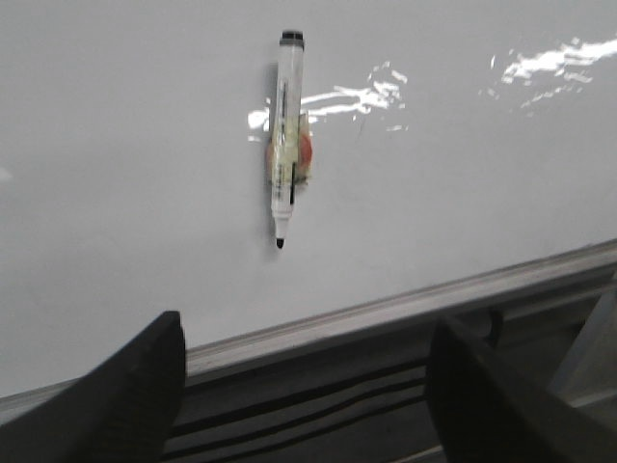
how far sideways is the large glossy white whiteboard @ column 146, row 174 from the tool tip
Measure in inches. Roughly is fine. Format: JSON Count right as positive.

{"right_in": -4}

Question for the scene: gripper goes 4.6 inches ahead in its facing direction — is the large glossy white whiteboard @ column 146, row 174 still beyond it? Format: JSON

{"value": true}

